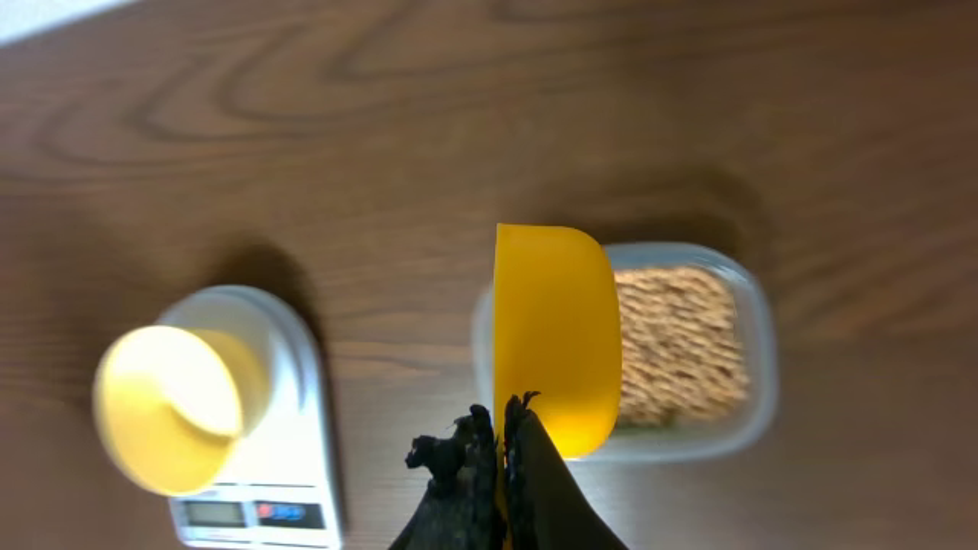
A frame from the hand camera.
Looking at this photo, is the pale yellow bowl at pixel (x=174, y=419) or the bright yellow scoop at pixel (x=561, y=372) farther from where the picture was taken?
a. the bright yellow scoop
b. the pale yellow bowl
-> b
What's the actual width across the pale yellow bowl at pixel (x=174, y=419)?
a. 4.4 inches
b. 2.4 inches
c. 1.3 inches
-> a
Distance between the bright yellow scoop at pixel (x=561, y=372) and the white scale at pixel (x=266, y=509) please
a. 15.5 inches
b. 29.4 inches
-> a
